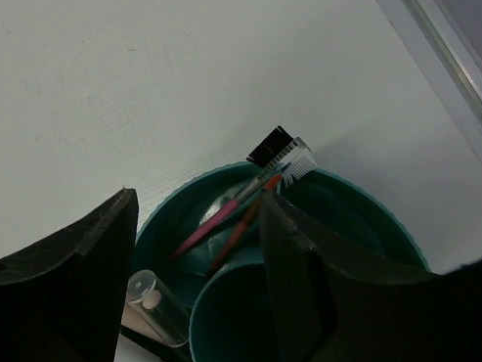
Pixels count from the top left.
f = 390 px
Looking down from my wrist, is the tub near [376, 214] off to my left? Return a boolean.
false
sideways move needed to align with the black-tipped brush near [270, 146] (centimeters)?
3.3 centimeters right, more or less.
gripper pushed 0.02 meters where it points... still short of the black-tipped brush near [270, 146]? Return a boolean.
true
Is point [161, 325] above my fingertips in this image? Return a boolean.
False.
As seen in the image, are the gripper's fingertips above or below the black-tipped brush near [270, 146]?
In the image, the gripper's fingertips are below the black-tipped brush near [270, 146].
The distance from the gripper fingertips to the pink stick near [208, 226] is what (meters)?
The pink stick near [208, 226] is 0.057 meters away.
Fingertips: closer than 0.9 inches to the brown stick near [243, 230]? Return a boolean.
false
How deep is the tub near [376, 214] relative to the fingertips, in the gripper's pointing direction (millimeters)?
The tub near [376, 214] is 13 millimeters ahead.
